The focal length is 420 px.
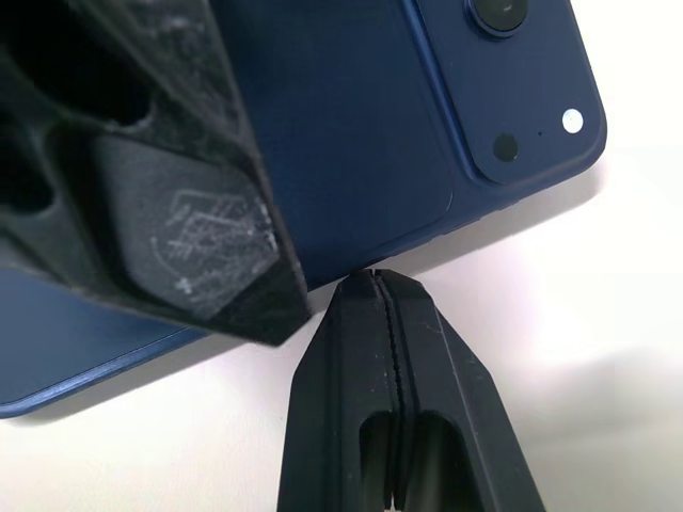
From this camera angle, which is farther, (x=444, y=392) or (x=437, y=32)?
(x=437, y=32)

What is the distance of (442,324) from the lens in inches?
2.86

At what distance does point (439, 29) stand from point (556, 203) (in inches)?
2.27

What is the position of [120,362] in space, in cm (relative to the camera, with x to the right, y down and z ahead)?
(-4.9, 2.4, 9.6)

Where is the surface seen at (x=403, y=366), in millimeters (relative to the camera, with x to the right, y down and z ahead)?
(10, 16, 62)

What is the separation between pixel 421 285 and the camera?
0.08 meters

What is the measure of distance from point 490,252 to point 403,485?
0.07 meters

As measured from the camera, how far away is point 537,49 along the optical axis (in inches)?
3.87

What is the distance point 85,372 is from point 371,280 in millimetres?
69

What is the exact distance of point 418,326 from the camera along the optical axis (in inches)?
2.68

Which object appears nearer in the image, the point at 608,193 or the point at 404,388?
the point at 404,388

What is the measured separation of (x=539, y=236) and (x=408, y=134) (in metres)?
0.05

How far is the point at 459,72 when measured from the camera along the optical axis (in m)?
0.10

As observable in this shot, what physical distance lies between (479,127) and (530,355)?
0.202ft

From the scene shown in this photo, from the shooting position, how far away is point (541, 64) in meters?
0.10

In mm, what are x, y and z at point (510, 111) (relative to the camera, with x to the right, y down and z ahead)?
(41, -33, 98)

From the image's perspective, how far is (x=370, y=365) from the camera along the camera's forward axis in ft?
0.20

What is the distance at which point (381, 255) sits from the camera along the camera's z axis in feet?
0.31

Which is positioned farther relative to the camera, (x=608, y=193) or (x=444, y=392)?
(x=608, y=193)

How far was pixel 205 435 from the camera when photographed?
0.11 metres
